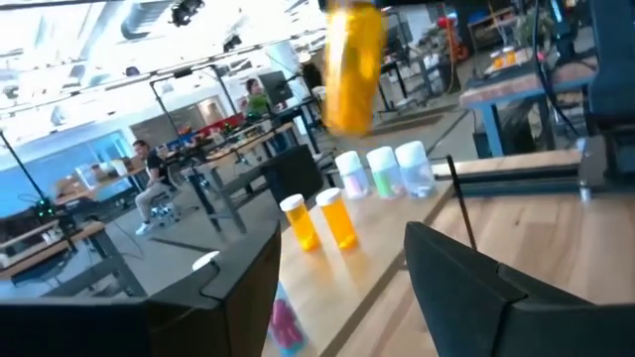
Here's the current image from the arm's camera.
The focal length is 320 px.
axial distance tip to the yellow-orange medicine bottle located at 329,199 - 19.8cm
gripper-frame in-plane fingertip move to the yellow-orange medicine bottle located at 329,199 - 0.1cm left and 7.1cm down
